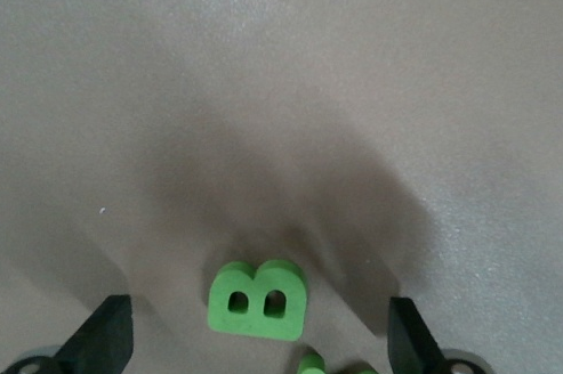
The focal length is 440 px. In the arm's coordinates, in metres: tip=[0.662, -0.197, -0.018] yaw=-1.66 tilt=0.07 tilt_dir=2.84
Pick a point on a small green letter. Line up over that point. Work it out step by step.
Small green letter: at (263, 301)
Spot straight below the gripper: (260, 322)
Gap right in the image ≈ 0.003 m
Gap up in the image ≈ 0.019 m
Image right, in the arm's axes = (cos(yaw), sin(yaw)) = (cos(-1.66), sin(-1.66)) = (-0.089, -0.996)
Image up, in the arm's axes = (-sin(yaw), cos(yaw)) = (0.996, -0.089)
Move = gap right × image right + gap up × image up = 0.003 × (-0.089, -0.996) + 0.019 × (0.996, -0.089) = (0.019, -0.005) m
Goal = tip + move = (0.662, -0.197) + (0.019, -0.005) = (0.681, -0.202) m
Length of the move = √(0.019² + (-0.005)²) = 0.01965 m
Lined up to begin with (within 0.02 m)? 0.01965 < 0.02, so yes
